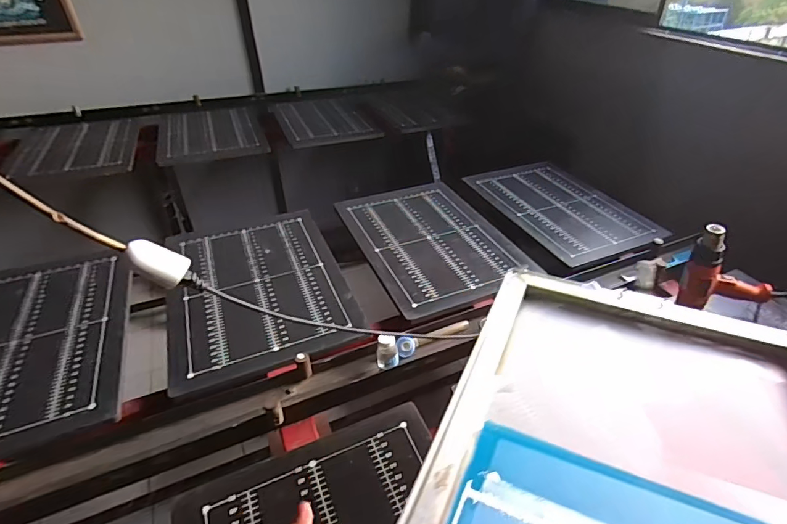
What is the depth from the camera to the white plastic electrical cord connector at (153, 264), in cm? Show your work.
Edge pixels: (125, 248), (186, 276)
Real size across the view ≈ 8.2 cm
Size in pixels = √((186 - 125)² + (276 - 248)²) = 67 px
Focal length ≈ 440 px
Distance from the camera = focal length · real size / size in pixels = 440 · 8.2 / 67 = 53.9 cm
